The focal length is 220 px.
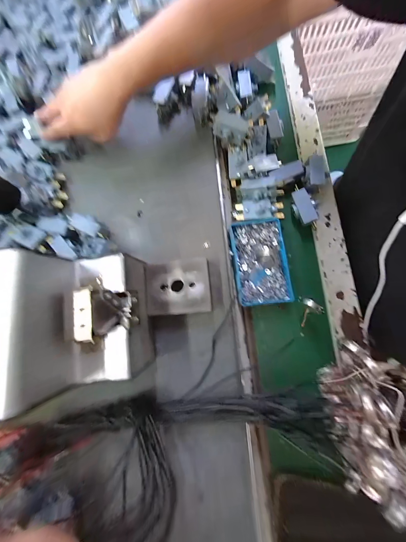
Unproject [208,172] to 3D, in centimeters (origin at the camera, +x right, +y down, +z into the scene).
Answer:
(0.9, -15.2, 32.9)

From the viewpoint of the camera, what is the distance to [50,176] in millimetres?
325

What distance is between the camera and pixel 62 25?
1.122 ft

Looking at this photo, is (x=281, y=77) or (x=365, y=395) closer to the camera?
(x=365, y=395)

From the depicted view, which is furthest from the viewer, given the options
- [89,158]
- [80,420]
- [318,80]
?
[318,80]

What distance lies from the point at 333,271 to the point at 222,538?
331mm

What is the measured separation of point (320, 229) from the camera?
32.4 centimetres

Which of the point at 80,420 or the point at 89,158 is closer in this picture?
the point at 80,420

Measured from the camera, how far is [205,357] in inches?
11.66

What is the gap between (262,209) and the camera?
312 mm

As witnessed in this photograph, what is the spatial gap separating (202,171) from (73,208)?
0.206 metres

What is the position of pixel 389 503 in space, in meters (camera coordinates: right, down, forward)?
(0.153, 0.189, 0.201)

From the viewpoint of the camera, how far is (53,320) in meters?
0.212

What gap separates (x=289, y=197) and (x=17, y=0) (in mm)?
596

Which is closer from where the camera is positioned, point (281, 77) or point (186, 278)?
point (186, 278)

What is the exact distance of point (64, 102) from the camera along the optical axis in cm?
27.0

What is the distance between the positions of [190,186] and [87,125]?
159 mm

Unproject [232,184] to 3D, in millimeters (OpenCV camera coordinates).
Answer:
(45, -137, 343)

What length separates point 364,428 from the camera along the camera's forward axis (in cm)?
22.0

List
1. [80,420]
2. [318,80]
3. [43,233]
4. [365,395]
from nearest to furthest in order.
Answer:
[365,395]
[80,420]
[43,233]
[318,80]

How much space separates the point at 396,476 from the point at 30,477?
0.378m

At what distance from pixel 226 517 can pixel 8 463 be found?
0.240 metres

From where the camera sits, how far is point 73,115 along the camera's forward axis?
27.5 centimetres
